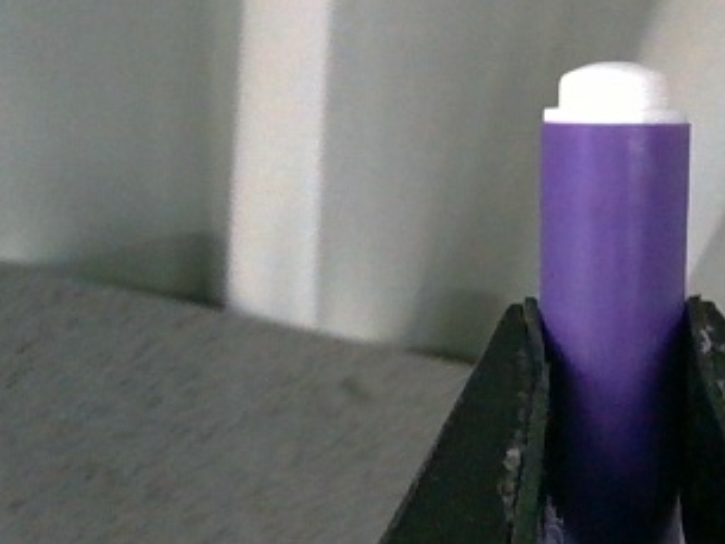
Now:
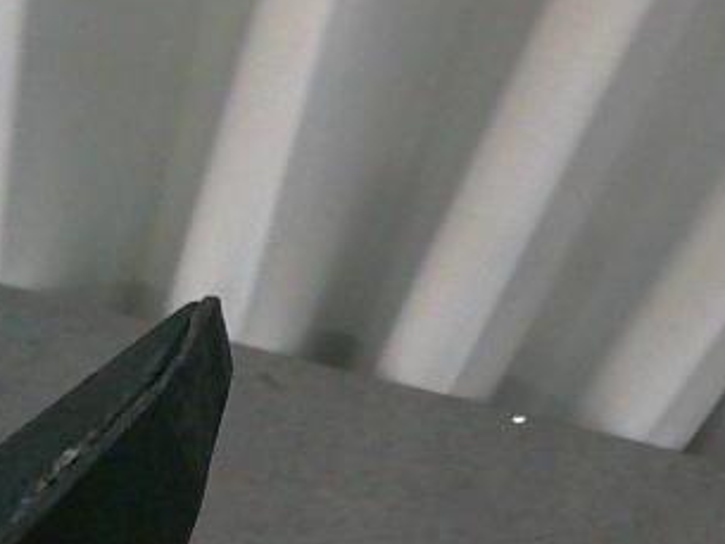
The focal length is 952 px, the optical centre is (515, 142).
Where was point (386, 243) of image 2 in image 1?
[517, 182]
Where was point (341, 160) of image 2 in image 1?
[418, 66]
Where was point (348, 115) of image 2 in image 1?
out of view
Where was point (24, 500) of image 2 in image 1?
on the gripper
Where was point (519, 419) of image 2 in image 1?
out of view
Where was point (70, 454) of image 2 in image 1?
on the gripper
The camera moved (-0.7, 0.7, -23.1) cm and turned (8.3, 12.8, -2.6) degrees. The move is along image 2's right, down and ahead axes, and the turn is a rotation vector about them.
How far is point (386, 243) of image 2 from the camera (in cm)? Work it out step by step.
Same point in image 1: (517, 182)
Lens distortion: small
With the camera's turn undone = (517, 182) rotated by (-8.3, -12.8, 2.6) degrees = (294, 320)
Parallax in x = 294 - 386 = -92 px
Pixels from centre = 294 - 515 = -221 px
Depth = (focal length · move right - pixels from centre · move ahead) / parallax = (952 · (-0.7) - (-221) · (-23.1)) / (-92) = (-666.4 - 5105.1) / (-92) = -5771.5 / (-92) = 62.7 cm
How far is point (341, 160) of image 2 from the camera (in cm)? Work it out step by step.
Same point in image 1: (418, 66)
Lens distortion: small
With the camera's turn undone = (418, 66) rotated by (-8.3, -12.8, 2.6) degrees = (195, 195)
Parallax in x = 195 - 341 = -146 px
Pixels from centre = 195 - 515 = -320 px
Depth = (focal length · move right - pixels from centre · move ahead) / parallax = (952 · (-0.7) - (-320) · (-23.1)) / (-146) = (-666.4 - 7392) / (-146) = -8058.4 / (-146) = 55.2 cm
